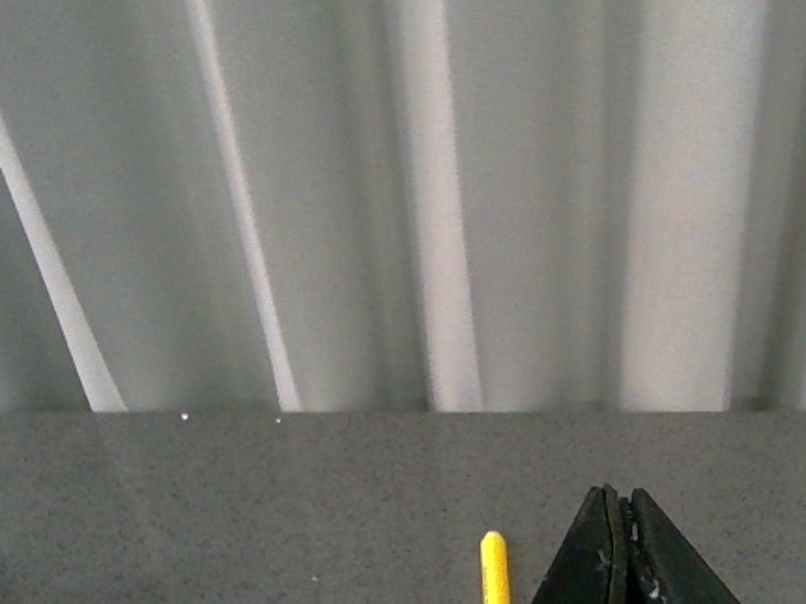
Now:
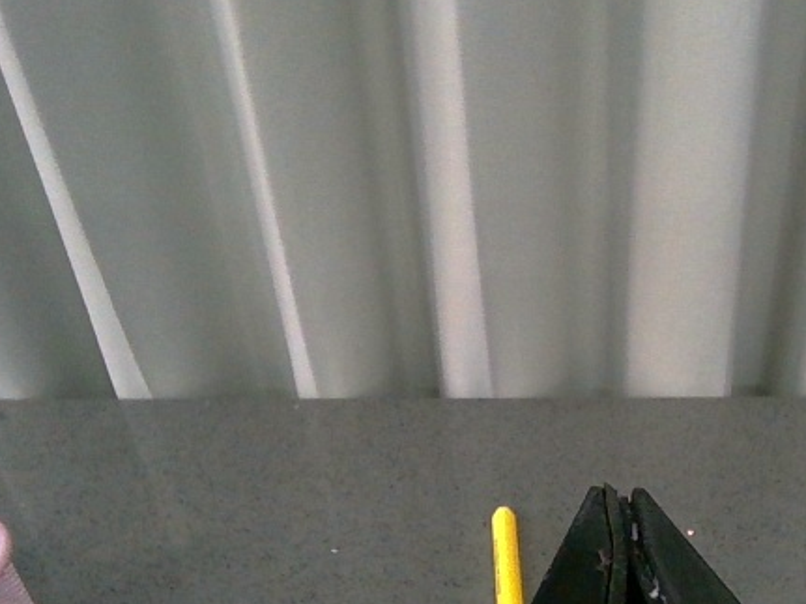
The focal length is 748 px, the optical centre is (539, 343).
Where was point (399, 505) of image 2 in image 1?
[383, 529]
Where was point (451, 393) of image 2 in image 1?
[440, 407]
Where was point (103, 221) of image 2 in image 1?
[73, 228]
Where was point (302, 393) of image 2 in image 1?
[284, 406]
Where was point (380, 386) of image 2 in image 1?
[366, 398]
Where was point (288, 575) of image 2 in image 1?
out of view
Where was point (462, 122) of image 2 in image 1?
[451, 127]
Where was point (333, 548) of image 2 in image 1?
[314, 576]
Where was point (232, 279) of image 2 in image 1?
[211, 287]
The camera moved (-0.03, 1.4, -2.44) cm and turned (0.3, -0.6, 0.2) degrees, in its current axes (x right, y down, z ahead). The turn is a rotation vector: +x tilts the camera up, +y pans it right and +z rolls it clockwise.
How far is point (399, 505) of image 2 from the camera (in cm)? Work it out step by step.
Same point in image 1: (383, 529)
Lens distortion: small
Without the rotation = (383, 529) rotated by (-0.3, 0.6, -0.2) degrees = (392, 533)
Shift in y = 533 - 505 = 28 px
Pixels from centre = 533 - 343 = 190 px
Depth = (focal length * move down - pixels from centre * move ahead) / shift = (748 * 1.4 - 190 * (-2.44)) / 28 = (1047.2 - (-463.6)) / 28 = 1510.8 / 28 = 54.0 cm
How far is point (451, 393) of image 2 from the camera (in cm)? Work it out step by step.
Same point in image 1: (440, 407)
Lens distortion: small
Without the rotation = (440, 407) rotated by (-0.3, 0.6, -0.2) degrees = (448, 411)
Shift in y = 411 - 393 = 18 px
Pixels from centre = 411 - 343 = 68 px
Depth = (focal length * move down - pixels from centre * move ahead) / shift = (748 * 1.4 - 68 * (-2.44)) / 18 = (1047.2 - (-165.92)) / 18 = 1213.12 / 18 = 67.4 cm
